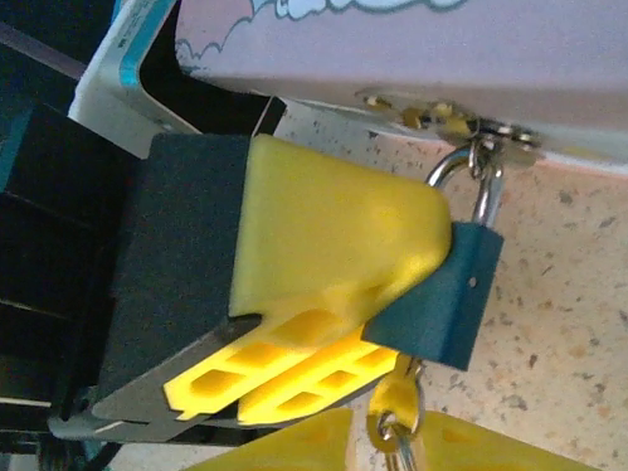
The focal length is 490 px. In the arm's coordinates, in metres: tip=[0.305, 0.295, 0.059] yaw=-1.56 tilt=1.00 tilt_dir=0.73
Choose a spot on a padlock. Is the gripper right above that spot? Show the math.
Padlock: at (432, 325)
Spot straight below the gripper: (384, 435)
Gap right in the picture ≈ 0.017 m
Gap up in the picture ≈ 0.019 m
Picture right, in the arm's axes = (cos(yaw), sin(yaw)) = (cos(-1.56), sin(-1.56)) = (0.011, -1.000)
Picture up, in the arm's axes = (-sin(yaw), cos(yaw)) = (1.000, 0.011)
Move = gap right × picture right + gap up × picture up = 0.017 × (0.011, -1.000) + 0.019 × (1.000, 0.011) = (0.019, -0.017) m
Target = tip + move = (0.305, 0.295) + (0.019, -0.017) = (0.324, 0.278) m
Length of the move = √(0.019² + (-0.017)²) = 0.025 m
Lined up (within 0.02 m)? 0.025 ≥ 0.02, so no
